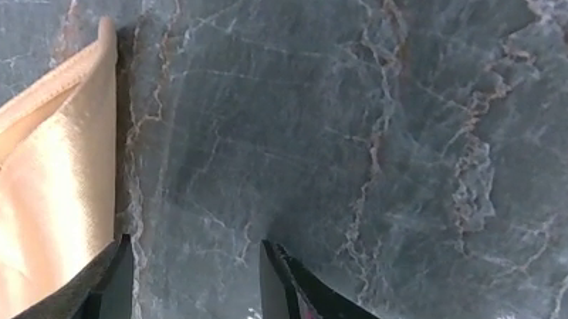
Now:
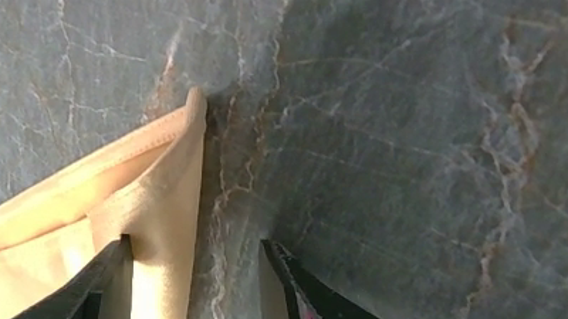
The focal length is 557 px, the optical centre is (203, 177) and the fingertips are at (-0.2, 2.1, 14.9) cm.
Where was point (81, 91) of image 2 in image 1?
out of view
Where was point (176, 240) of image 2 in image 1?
[97, 179]
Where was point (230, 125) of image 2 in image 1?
[137, 56]
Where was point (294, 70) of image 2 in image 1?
out of view
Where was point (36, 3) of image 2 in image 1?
out of view
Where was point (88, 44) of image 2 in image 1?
out of view
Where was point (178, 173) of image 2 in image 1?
[94, 109]
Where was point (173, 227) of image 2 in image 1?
[93, 166]
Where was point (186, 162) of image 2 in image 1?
[102, 96]
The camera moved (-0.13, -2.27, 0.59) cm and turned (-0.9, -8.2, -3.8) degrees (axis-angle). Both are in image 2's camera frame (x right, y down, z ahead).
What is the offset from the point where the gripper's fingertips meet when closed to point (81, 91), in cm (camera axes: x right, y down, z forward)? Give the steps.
Same point in image 1: out of view, so can't triangulate
Estimated depth ≈ 18.3 cm
Right of the camera = (x - centre x) × depth / focal length = (81 - 203) × 18.3 / 557 = -4.0 cm
Down from the camera = (y - centre y) × depth / focal length = (91 - 177) × 18.3 / 557 = -2.8 cm
Offset = (right, down, depth) - fingertips = (-4.0, -2.8, 18.3) - (-0.2, 2.1, 14.9) = (-3.8, -4.9, 3.4) cm
Between the fingers? no
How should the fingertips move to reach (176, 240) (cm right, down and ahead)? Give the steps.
Same point in image 1: (97, 179)
Lens distortion: small
Corrected for the turn = (97, 179) rotated by (0.9, 8.2, 3.8) degrees = (178, 166)
Disparity in y = 166 - 240 = -74 px
Pixels from centre = 166 - 177 = -11 px
Depth = (focal length × move down - pixels from centre × move ahead) / disparity = (557 × (-2.27) - (-11) × 0.59) / (-74) = (-1264.39 - (-6.49)) / (-74) = -1257.9 / (-74) = 17.0 cm
Right of the camera = (x - centre x) × depth / focal length = (176 - 203) × 17.0 / 557 = -0.8 cm
Down from the camera = (y - centre y) × depth / focal length = (240 - 177) × 17.0 / 557 = 1.9 cm
Offset = (right, down, depth) - fingertips = (-0.8, 1.9, 17.0) - (-0.2, 2.1, 14.9) = (-0.6, -0.2, 2.1) cm
Between the fingers? maybe
